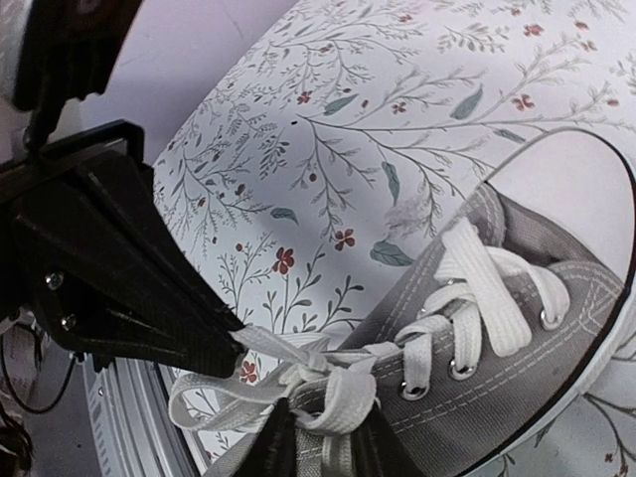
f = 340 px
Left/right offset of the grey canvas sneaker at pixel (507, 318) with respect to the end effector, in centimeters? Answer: My estimate is 5.0 centimeters right.
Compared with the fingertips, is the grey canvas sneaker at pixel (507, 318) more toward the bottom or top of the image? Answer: The grey canvas sneaker at pixel (507, 318) is nearer the top of the image than the fingertips.
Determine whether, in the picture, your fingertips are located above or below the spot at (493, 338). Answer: In the picture, the fingertips are below the spot at (493, 338).
